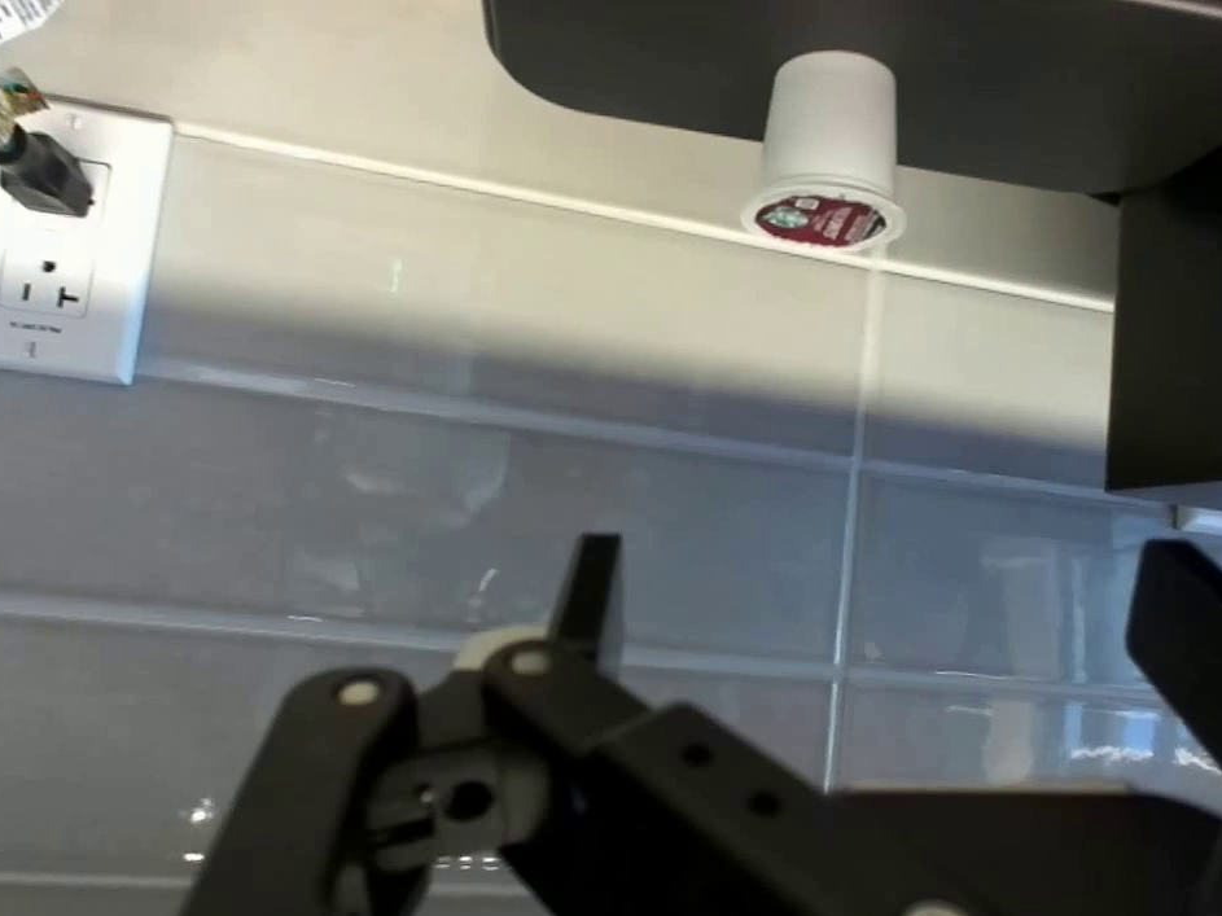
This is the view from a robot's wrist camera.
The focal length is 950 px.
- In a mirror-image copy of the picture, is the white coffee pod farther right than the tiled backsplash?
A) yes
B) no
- B
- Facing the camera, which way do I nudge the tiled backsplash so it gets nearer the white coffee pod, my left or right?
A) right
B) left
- B
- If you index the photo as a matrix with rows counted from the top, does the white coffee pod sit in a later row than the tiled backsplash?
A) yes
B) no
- B
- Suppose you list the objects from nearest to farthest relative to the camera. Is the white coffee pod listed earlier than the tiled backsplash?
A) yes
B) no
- A
